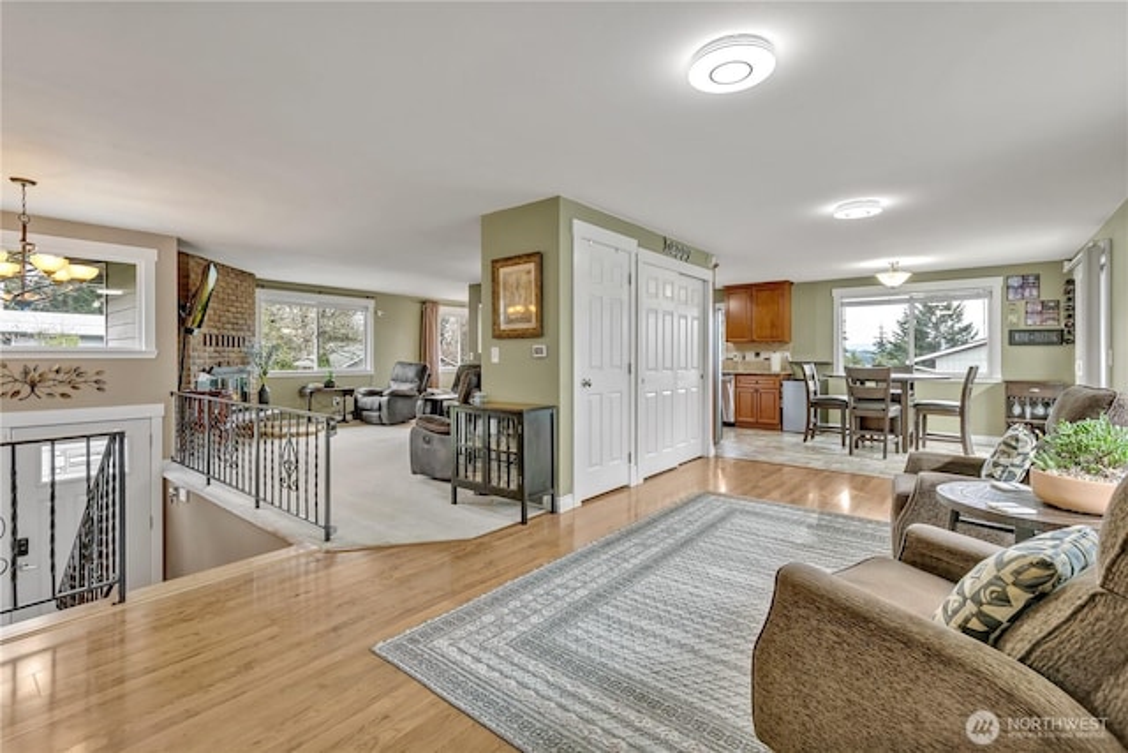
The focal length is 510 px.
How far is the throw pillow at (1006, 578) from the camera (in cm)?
103.8
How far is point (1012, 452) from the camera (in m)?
2.330
